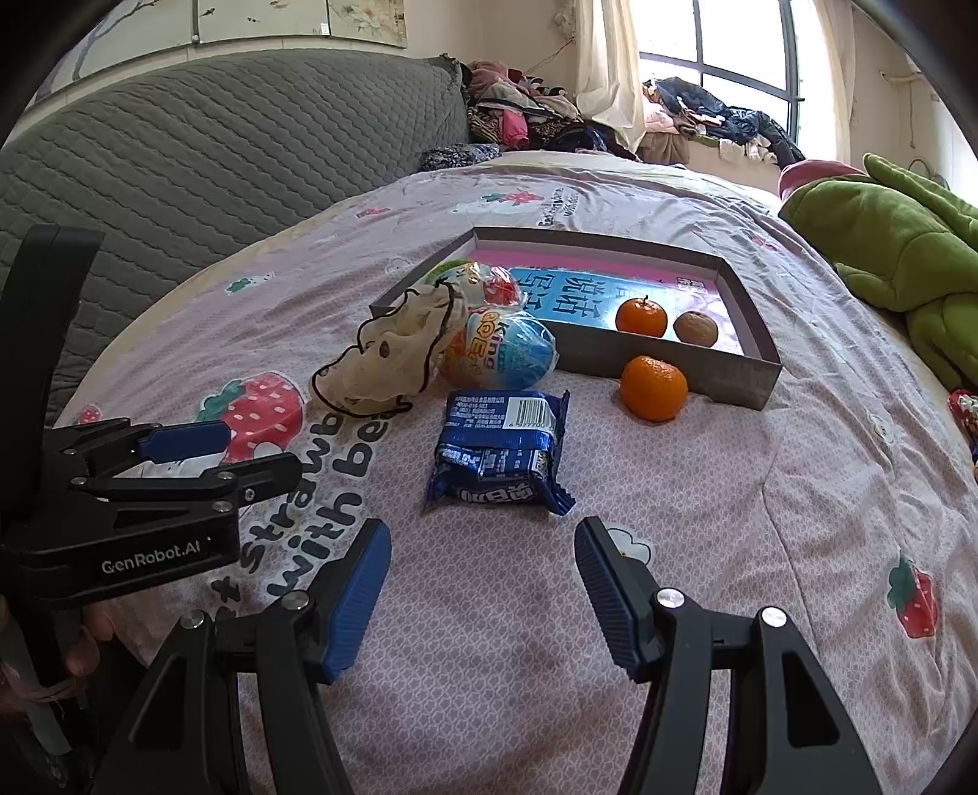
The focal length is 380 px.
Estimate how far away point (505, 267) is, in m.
0.379
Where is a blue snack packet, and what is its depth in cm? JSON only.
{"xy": [502, 450], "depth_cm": 16.1}
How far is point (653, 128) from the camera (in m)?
1.698
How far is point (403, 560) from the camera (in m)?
0.156
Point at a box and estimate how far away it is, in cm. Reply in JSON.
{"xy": [722, 370], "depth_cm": 20.2}
